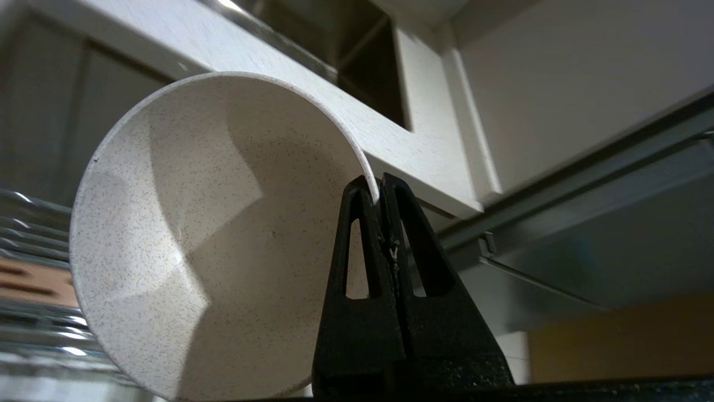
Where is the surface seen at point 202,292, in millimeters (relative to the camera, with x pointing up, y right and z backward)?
(-41, -72, -169)

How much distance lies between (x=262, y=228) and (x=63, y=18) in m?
0.378

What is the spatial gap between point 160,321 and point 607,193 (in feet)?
1.934

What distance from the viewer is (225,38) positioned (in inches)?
17.66

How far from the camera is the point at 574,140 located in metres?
0.556

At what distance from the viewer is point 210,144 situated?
6.42 inches

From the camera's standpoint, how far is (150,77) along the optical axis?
439mm

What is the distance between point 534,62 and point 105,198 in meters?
0.741

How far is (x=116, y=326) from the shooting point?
13.9 centimetres

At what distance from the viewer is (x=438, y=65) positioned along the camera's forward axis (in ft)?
2.983

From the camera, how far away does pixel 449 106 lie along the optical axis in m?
0.821

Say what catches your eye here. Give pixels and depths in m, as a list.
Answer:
- cream-white bowl (212, 234): 0.177 m

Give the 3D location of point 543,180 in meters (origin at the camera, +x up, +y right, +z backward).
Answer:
(0.040, 0.311, -0.603)

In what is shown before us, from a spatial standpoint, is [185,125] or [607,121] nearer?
[185,125]

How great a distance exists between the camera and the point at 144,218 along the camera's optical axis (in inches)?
6.40

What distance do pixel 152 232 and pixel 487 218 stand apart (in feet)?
2.091

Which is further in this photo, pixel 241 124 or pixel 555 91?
pixel 555 91

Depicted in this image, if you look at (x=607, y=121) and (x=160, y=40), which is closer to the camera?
(x=160, y=40)
